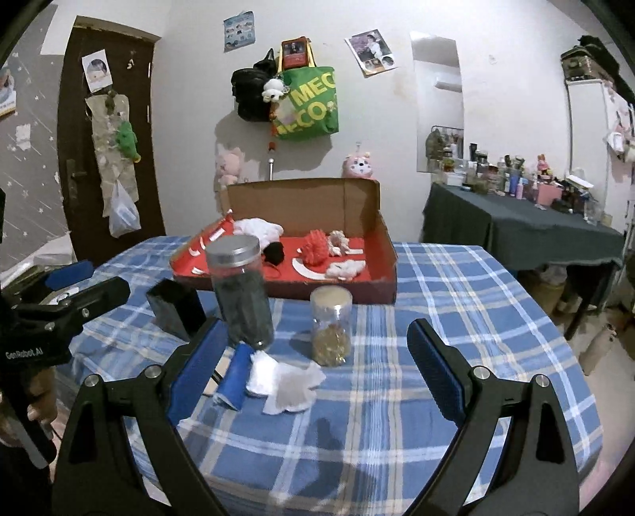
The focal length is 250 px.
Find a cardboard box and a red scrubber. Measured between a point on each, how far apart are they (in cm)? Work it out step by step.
Cardboard box: pixel (327, 205), depth ≈ 54.7 cm
Red scrubber: pixel (314, 251), depth ≈ 43.1 cm
Gap across the image ≈ 11.1 cm
Depth gap = 54.7 − 43.1 = 11.6 cm
Straight-line distance = √(gap across the image² + depth gap²) = √(11.1² + 11.6²) = 16.1 cm
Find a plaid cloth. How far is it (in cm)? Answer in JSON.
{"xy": [362, 452], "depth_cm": 14.7}
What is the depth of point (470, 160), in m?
1.150
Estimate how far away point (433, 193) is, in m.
1.214
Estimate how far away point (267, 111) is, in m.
1.084
